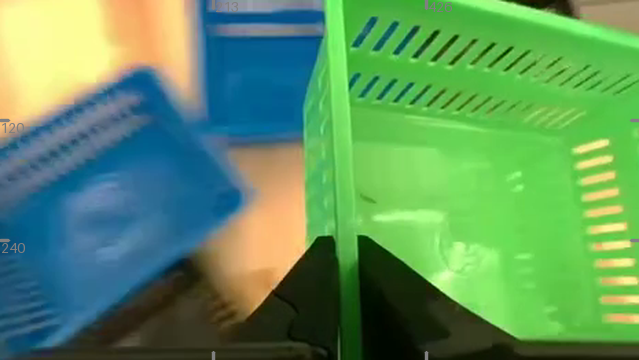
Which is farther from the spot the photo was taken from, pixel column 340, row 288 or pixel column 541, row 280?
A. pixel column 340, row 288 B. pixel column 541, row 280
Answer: B
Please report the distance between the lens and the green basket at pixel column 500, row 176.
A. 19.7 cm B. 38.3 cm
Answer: A
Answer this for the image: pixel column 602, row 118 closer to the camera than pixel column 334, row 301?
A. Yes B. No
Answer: B
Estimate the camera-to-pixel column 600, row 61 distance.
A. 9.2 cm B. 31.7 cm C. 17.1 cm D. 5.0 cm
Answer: C
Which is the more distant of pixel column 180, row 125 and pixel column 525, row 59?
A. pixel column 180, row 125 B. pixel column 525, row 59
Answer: A
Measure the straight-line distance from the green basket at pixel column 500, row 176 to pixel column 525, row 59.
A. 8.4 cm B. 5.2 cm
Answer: B
